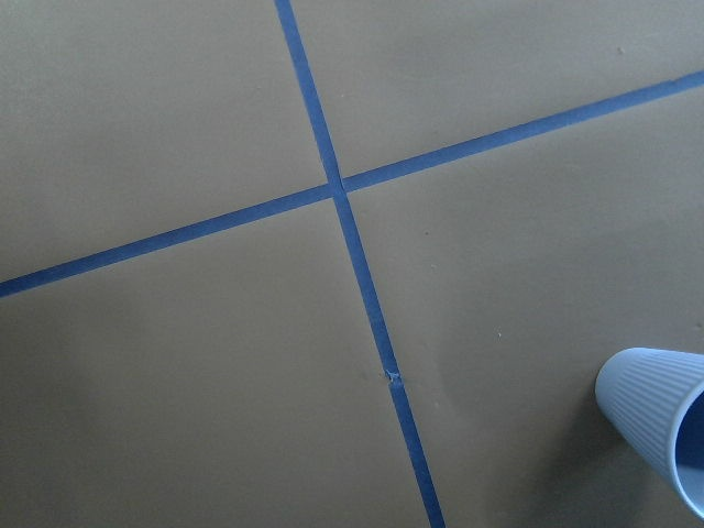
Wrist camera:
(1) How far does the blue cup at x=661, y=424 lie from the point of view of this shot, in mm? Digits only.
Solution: 258
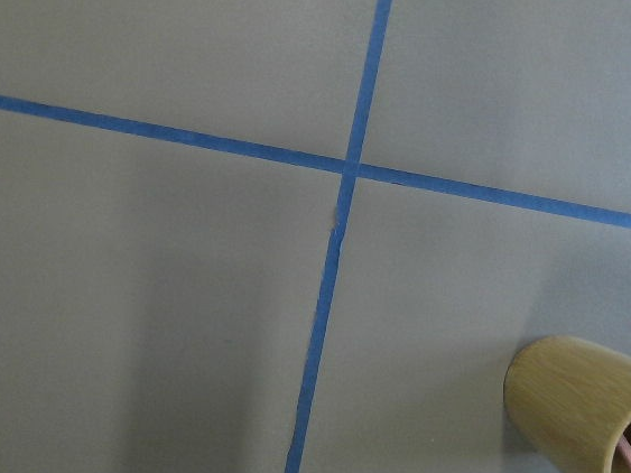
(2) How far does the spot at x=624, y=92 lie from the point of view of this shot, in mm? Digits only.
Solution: 370
